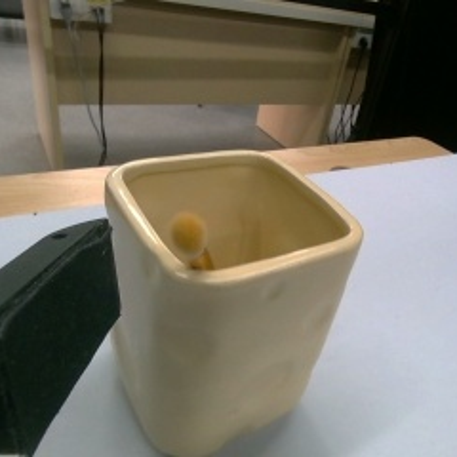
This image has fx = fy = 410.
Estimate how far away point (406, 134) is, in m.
1.421
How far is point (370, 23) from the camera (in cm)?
167.7
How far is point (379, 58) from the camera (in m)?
1.467
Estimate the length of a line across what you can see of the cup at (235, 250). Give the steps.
True size ≈ 13.1 cm
Endpoints: (231, 151), (243, 432)
Size in pixels = √((243 − 231)² + (432 − 151)²) = 281 px
